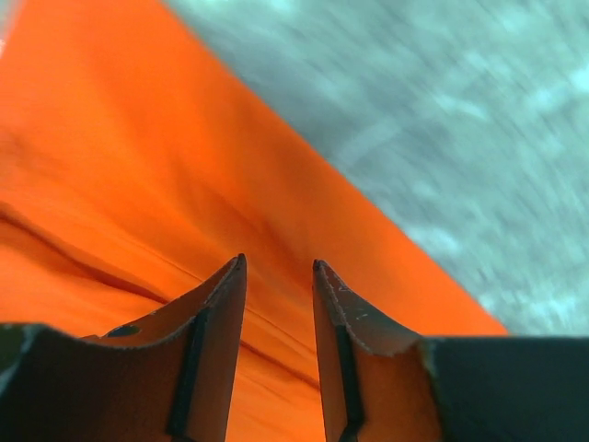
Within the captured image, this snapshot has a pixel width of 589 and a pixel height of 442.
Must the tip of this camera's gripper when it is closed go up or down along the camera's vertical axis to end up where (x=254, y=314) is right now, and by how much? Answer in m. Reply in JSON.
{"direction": "down", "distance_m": 0.032}

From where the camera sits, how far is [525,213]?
209 millimetres

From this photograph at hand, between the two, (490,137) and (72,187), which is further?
(490,137)

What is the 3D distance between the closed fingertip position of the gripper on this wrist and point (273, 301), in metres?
0.052

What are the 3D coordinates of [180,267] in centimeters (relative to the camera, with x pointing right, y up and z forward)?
(-5.5, -2.2, 17.7)

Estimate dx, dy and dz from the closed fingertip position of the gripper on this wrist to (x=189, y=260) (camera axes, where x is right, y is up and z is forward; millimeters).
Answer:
(-45, 0, 27)

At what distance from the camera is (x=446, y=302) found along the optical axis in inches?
8.82

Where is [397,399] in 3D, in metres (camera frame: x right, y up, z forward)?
(0.012, -0.021, 0.042)

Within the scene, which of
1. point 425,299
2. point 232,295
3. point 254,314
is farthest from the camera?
point 425,299

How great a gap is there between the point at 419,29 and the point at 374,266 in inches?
4.60

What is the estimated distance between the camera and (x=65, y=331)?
0.591ft

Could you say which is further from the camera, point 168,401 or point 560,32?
point 560,32

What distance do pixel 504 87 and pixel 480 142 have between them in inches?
1.05

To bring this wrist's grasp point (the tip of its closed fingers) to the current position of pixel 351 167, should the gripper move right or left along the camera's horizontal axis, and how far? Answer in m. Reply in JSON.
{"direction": "right", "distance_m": 0.034}

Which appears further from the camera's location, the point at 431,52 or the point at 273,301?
the point at 273,301

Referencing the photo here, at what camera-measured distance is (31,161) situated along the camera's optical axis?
0.143 metres

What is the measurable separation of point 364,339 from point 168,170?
0.117 metres

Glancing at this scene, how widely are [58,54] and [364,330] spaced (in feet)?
0.455

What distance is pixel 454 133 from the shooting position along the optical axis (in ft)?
0.578

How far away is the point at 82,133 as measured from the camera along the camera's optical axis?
0.142 m

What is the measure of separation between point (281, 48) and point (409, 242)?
12.0 centimetres

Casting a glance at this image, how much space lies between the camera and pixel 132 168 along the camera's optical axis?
0.151 meters

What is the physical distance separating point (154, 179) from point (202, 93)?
4.2 cm

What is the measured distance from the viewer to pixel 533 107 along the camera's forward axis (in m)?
0.179

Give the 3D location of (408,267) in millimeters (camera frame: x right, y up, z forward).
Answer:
(66, -25, 205)

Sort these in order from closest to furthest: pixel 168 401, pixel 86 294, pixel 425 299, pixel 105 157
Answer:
pixel 168 401
pixel 105 157
pixel 86 294
pixel 425 299

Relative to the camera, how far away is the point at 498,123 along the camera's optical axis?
179mm
